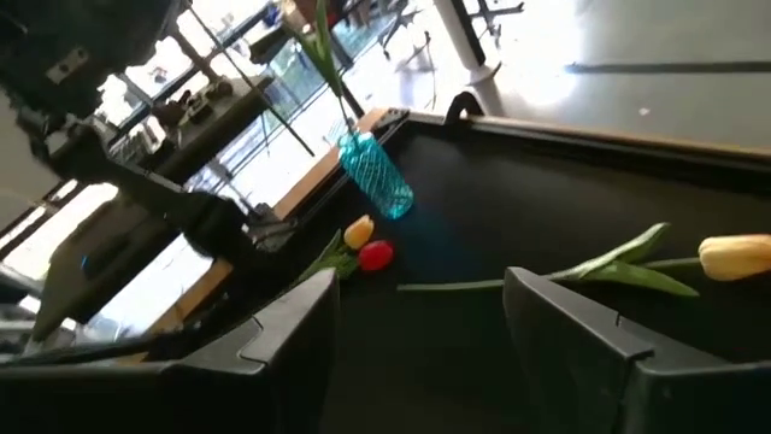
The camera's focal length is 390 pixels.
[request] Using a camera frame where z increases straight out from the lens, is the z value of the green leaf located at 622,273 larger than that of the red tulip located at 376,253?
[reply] no
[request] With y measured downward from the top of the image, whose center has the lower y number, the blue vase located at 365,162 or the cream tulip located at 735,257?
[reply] the blue vase
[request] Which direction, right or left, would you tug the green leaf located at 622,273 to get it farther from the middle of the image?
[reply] right
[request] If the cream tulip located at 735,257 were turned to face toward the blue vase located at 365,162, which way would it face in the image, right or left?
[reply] left
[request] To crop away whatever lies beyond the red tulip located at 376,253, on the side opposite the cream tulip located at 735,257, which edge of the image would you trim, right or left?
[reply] left
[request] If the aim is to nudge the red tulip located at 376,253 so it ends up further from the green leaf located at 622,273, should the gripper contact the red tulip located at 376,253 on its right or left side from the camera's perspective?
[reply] right
